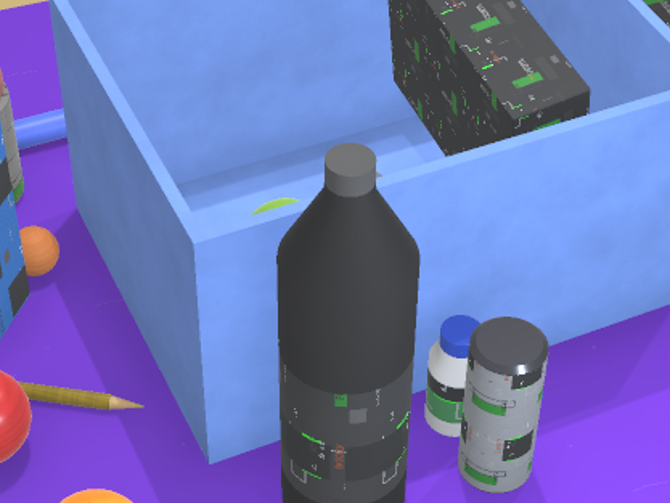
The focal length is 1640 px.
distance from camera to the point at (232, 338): 110 centimetres.
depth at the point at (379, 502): 111 centimetres.
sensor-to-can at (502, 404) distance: 109 centimetres.
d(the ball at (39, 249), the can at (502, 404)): 41 centimetres.
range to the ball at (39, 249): 129 centimetres.
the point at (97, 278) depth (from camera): 132 centimetres.
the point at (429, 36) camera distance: 122 centimetres.
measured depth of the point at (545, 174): 113 centimetres.
